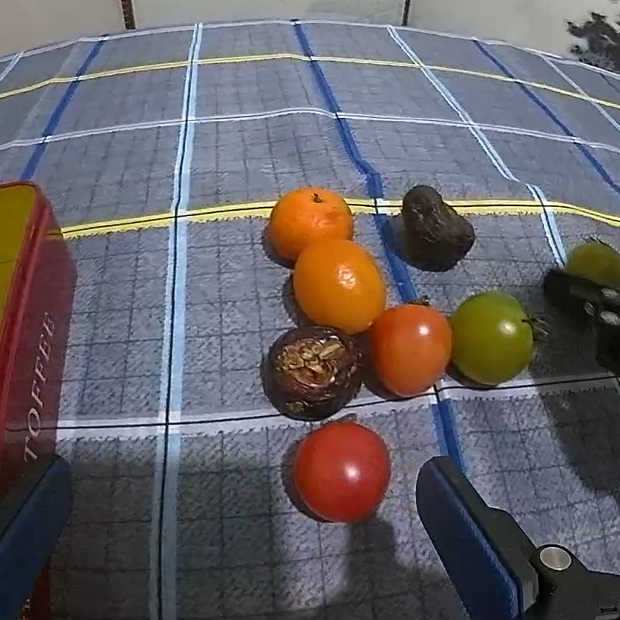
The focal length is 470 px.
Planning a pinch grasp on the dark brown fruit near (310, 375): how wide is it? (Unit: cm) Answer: 3.3
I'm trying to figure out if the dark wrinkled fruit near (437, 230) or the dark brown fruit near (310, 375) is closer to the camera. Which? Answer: dark brown fruit
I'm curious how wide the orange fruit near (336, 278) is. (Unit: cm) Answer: 3.7
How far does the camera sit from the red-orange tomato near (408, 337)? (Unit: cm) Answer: 15.3
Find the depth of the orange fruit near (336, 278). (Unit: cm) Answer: 16.8
